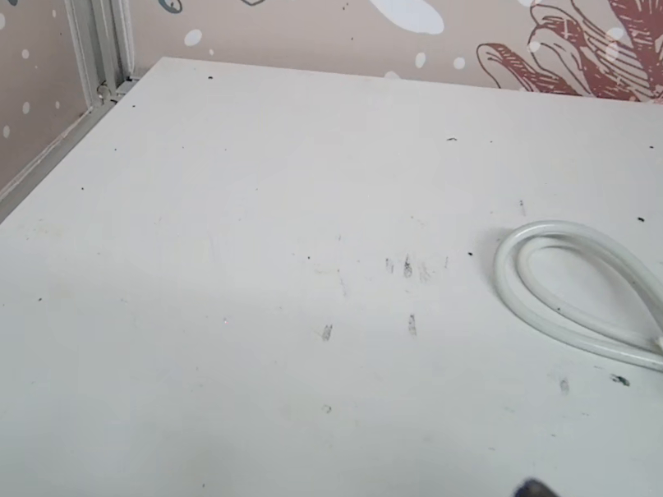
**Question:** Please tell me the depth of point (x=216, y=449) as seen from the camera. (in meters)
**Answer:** Around 0.220 m.

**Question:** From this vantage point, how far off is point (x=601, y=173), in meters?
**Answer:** The camera is 0.380 m from point (x=601, y=173).

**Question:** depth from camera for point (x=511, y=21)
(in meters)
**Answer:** Its depth is about 0.456 m.

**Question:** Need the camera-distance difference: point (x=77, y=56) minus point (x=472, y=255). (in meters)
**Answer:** 0.158 m more distance.

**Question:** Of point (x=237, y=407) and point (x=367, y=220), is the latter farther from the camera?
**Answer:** yep

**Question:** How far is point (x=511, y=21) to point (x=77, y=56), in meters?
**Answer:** About 0.375 m, straight-line.

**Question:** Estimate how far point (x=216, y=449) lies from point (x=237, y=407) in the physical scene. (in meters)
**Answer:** They're about 0.019 m apart.

